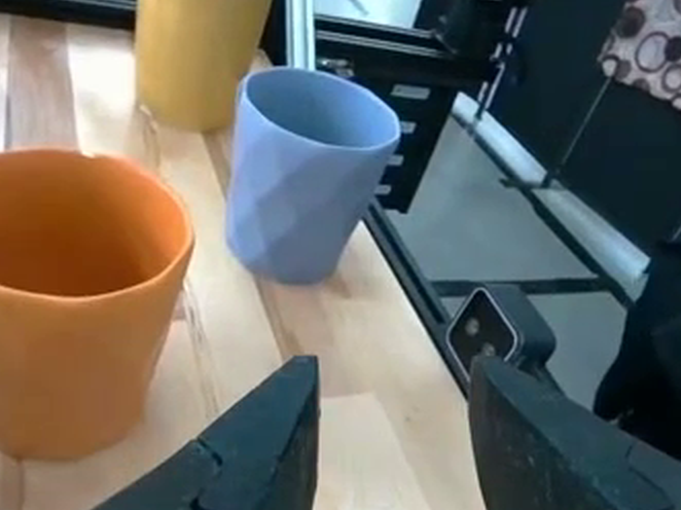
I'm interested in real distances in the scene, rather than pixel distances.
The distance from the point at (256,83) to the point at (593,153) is 228 cm.
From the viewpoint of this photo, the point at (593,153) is 242 cm away.
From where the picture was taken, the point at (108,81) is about 52 cm away.
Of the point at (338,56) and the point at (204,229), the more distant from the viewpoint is the point at (338,56).
